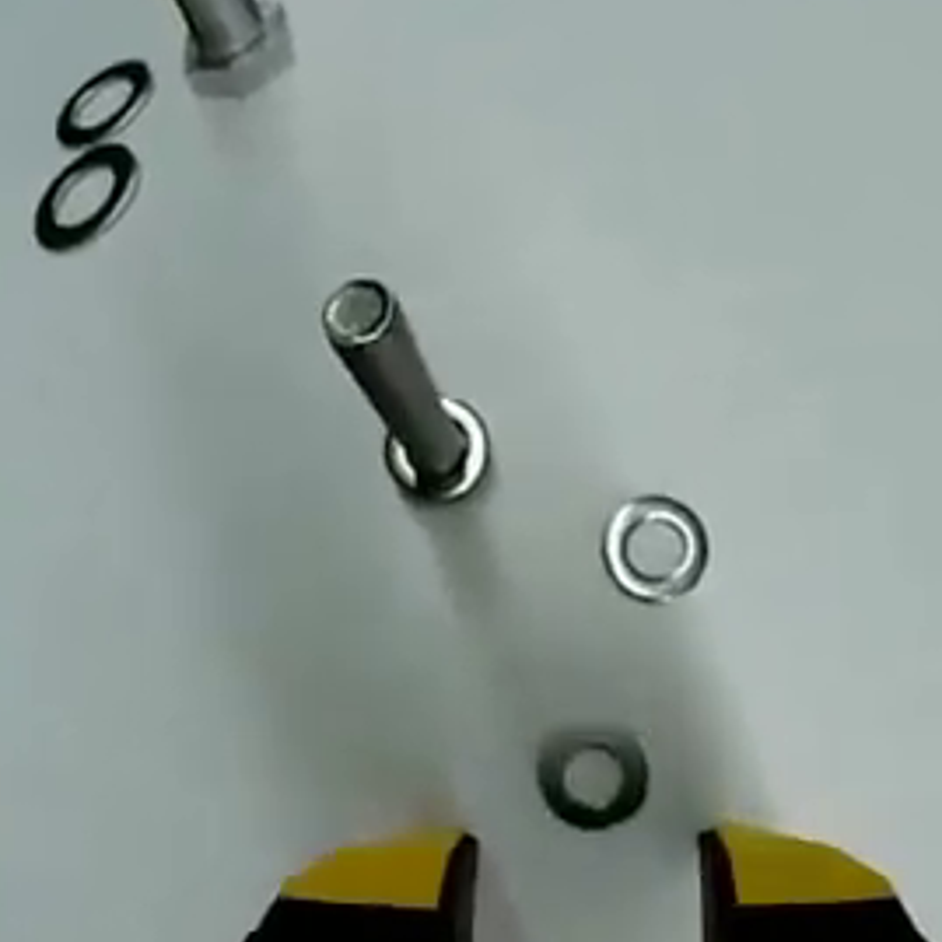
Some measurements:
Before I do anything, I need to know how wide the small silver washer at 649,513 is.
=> 1.9 cm.
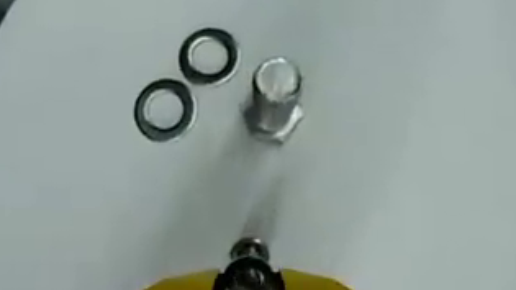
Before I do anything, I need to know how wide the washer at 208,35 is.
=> 3.4 cm.
